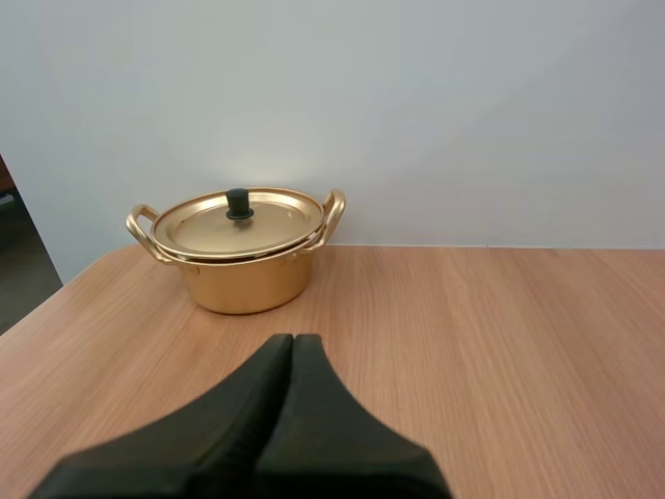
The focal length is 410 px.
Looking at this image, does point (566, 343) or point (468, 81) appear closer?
point (566, 343)

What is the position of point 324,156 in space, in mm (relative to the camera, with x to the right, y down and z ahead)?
(-17, -104, 456)

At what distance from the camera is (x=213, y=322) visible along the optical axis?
37.3 cm

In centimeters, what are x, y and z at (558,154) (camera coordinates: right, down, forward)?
(23.5, -10.1, 43.1)

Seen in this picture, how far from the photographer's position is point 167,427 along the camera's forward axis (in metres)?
0.066

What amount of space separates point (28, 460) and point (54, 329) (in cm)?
15.0

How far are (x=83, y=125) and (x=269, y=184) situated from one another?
224mm

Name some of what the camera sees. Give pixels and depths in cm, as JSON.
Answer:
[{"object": "lidded pot", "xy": [244, 271], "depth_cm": 34.7}]

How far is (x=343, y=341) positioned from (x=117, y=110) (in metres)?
0.361

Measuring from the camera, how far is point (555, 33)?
38.0 cm

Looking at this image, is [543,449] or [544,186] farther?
[544,186]

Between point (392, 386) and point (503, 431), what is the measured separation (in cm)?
7.9

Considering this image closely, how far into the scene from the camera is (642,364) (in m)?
0.308

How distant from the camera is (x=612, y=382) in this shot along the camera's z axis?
0.293 meters

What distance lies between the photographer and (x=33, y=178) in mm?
499

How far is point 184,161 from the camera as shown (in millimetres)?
474

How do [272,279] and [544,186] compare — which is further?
[544,186]

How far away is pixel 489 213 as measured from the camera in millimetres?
470
